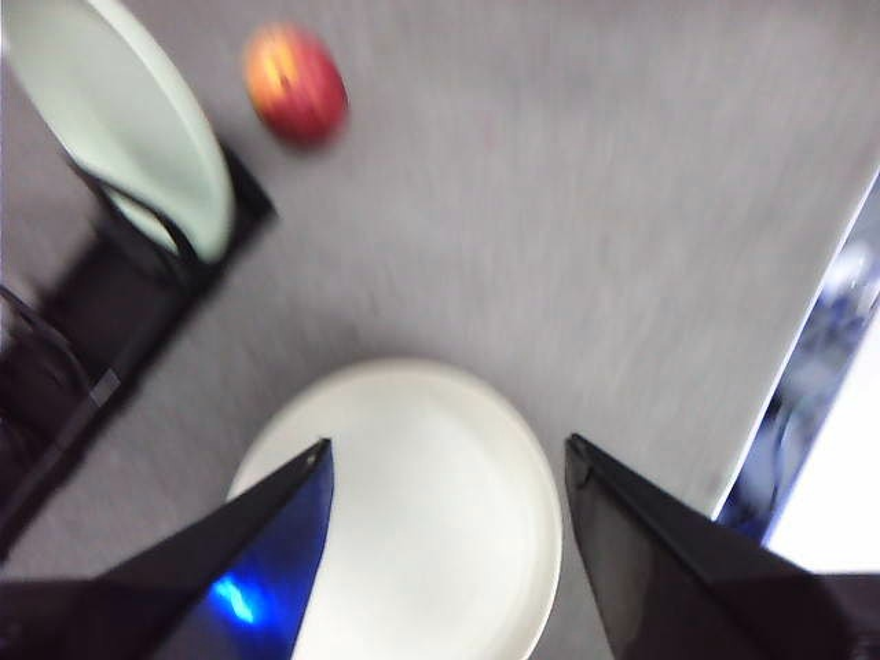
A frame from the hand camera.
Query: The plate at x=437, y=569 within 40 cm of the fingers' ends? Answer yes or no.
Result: yes
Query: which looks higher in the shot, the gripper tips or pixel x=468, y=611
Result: the gripper tips
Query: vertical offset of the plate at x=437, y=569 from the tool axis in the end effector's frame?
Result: down: 18.7 cm
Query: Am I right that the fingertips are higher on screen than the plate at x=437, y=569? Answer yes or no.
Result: yes
